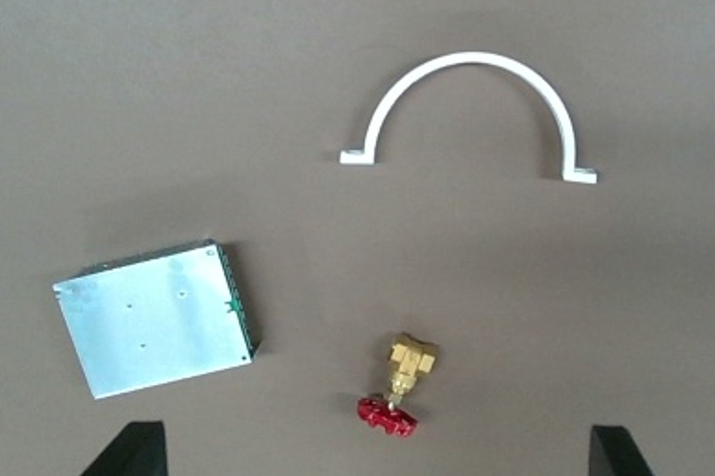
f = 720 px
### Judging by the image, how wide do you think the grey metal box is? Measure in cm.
13.4 centimetres

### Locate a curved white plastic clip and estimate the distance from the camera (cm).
column 469, row 58, 53.6 centimetres

